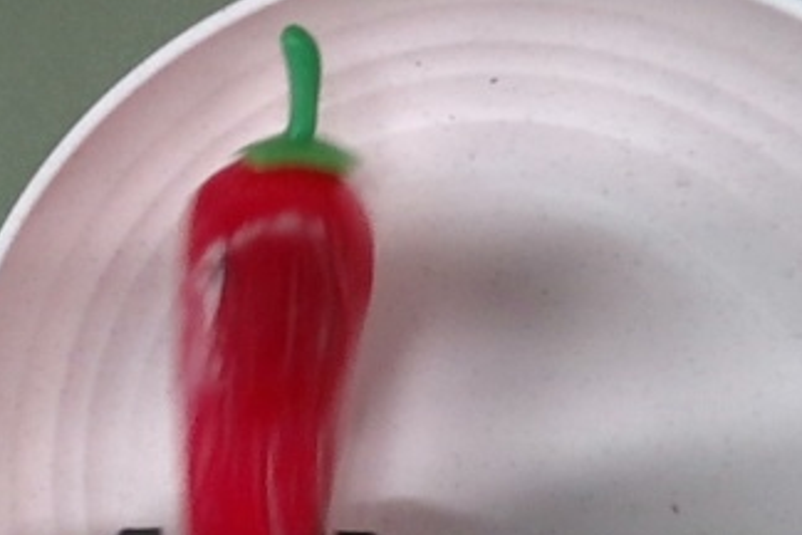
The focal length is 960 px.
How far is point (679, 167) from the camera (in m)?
0.163
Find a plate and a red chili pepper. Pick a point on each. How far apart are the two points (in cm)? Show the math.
Plate: pixel (724, 385), depth ≈ 16.4 cm
Red chili pepper: pixel (278, 276), depth ≈ 14.4 cm
Gap in the image plane ≈ 7.8 cm
Depth gap = 16.4 − 14.4 = 2.0 cm
Distance = √(gap in the image plane² + depth gap²) = √(7.8² + 2.0²) = 8.1 cm
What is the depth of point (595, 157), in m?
0.166
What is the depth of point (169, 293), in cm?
18.3
